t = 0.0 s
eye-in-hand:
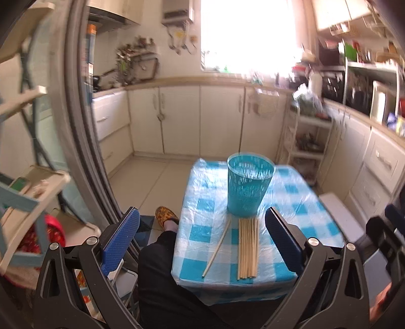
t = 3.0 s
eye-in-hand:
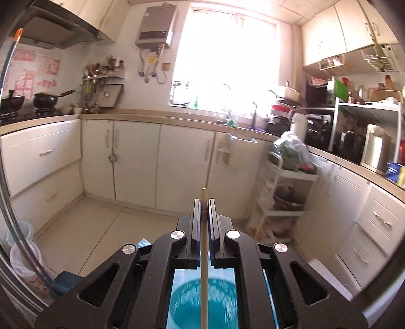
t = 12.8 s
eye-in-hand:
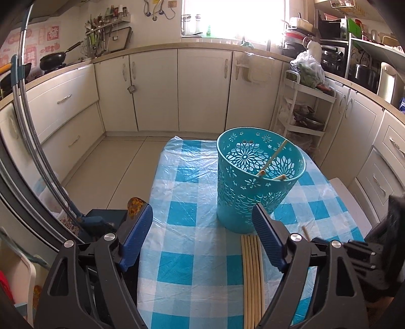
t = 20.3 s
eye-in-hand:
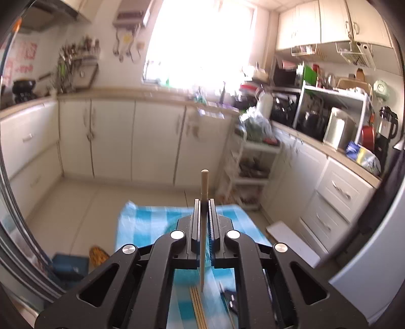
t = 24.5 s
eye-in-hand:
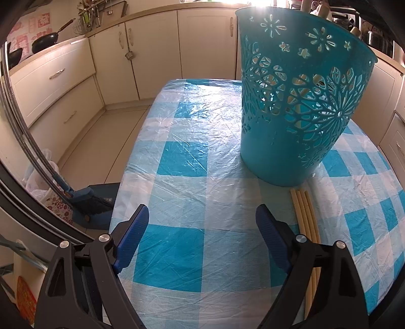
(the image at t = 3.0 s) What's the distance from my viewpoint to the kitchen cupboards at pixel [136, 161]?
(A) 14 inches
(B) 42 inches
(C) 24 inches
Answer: (B) 42 inches
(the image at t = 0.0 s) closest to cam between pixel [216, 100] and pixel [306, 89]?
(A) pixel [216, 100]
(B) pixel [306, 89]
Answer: (B) pixel [306, 89]
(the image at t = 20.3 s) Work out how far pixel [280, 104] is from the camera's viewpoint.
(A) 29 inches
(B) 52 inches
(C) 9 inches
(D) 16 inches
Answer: (B) 52 inches
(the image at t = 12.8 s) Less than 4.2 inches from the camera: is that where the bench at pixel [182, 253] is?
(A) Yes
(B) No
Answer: (B) No
